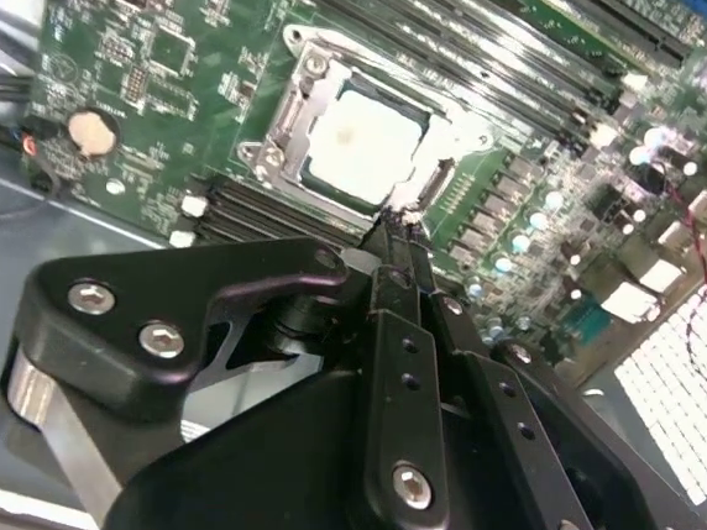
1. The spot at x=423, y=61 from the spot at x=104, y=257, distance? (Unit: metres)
0.169 metres
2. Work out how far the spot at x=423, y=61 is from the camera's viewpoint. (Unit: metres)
0.207 metres
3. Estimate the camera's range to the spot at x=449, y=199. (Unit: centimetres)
24.1 centimetres
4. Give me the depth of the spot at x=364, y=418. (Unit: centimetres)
7.2 centimetres
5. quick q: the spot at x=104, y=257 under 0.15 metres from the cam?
yes
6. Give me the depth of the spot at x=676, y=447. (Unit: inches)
7.9 inches
